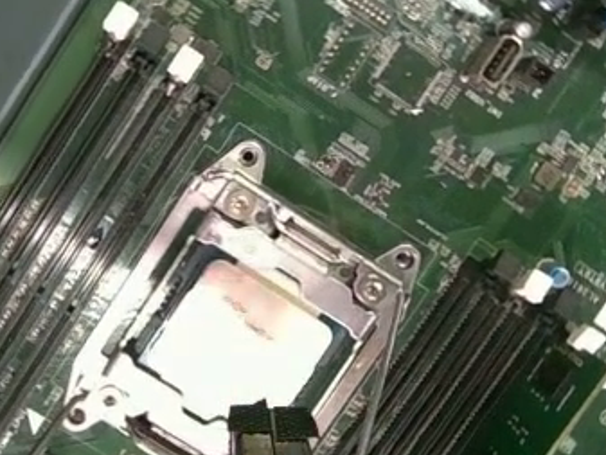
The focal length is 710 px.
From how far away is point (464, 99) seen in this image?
8.45 inches

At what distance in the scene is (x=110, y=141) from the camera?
201 mm

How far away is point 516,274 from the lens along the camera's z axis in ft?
0.68

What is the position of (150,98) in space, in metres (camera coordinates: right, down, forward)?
(-0.044, -0.037, 0.198)

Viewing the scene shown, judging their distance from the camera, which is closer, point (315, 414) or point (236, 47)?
point (236, 47)

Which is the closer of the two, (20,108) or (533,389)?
(20,108)

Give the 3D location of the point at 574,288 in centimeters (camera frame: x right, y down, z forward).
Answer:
(8.2, 1.8, 22.9)

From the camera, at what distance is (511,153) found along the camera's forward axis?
219 millimetres

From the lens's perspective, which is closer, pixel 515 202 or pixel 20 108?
pixel 20 108

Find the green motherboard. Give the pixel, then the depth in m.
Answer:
[446,67], 0.212 m

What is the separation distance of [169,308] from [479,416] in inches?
3.95

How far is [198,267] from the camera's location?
0.21 metres

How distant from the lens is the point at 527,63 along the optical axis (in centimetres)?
20.8

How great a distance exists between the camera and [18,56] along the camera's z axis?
17.7cm

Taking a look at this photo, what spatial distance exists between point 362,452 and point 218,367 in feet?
0.17

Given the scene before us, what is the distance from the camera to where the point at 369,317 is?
215mm

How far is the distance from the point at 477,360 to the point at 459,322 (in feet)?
0.04

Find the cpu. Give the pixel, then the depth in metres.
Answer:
(240, 337), 0.211 metres

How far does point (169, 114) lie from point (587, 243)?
133 mm
